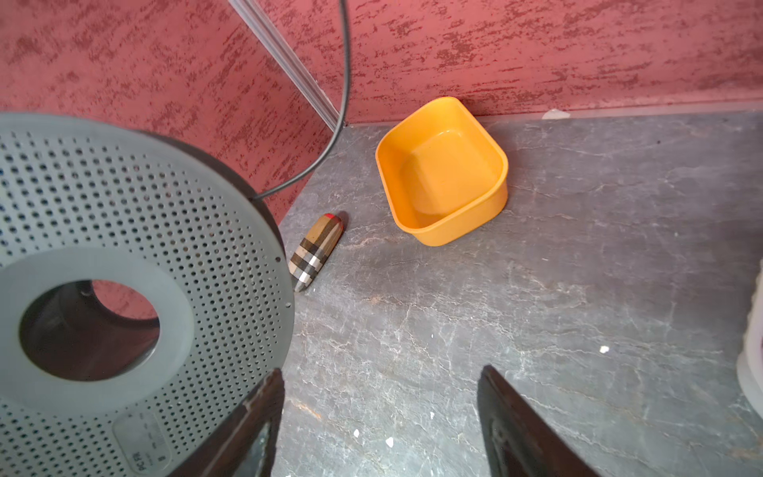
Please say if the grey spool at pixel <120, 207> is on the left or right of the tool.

Left

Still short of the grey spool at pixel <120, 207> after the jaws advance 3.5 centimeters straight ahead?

Yes

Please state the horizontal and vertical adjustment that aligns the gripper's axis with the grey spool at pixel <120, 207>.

12.1 centimeters to the left / 3.9 centimeters up

